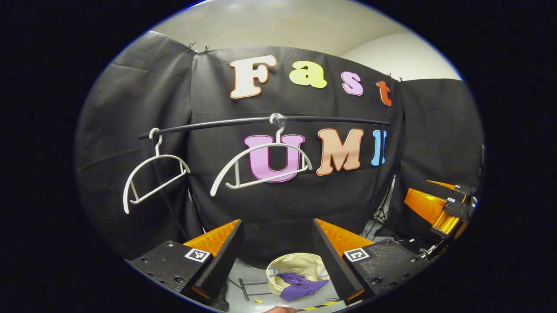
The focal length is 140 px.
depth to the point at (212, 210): 66.5 cm
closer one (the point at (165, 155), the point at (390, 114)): The point at (165, 155)
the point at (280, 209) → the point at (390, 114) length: 113.1 cm
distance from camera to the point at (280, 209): 76.8 cm
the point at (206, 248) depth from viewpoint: 7.4 cm
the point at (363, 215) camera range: 88.0 cm
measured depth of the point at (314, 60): 64.7 cm
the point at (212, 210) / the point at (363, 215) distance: 109.4 cm
